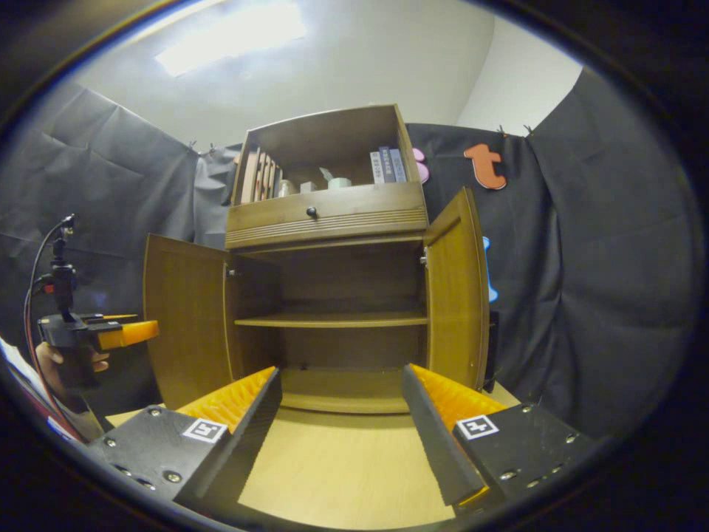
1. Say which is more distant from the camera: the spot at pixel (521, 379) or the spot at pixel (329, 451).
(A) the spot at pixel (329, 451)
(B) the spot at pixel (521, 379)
(B) the spot at pixel (521, 379)
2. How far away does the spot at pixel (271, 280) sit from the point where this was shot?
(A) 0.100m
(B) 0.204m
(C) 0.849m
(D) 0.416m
(C) 0.849m
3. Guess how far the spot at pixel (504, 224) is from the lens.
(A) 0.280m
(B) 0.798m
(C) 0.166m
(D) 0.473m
(B) 0.798m
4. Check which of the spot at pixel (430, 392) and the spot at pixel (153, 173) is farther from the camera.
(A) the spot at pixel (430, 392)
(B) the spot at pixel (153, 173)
(B) the spot at pixel (153, 173)
